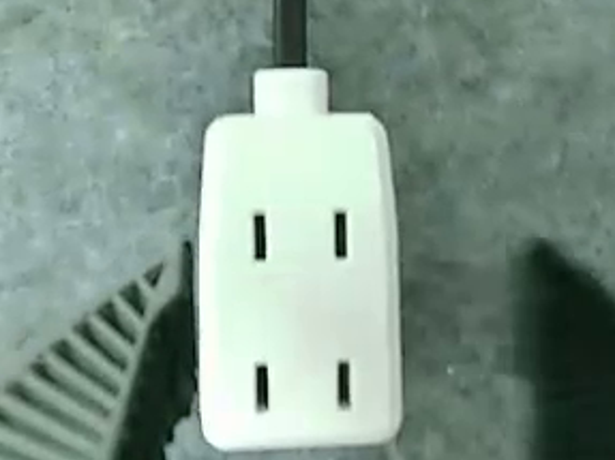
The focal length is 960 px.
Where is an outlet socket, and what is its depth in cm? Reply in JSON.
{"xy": [301, 281], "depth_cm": 13.9}
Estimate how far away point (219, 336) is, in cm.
13.9
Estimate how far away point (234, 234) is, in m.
0.14
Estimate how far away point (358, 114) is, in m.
0.15
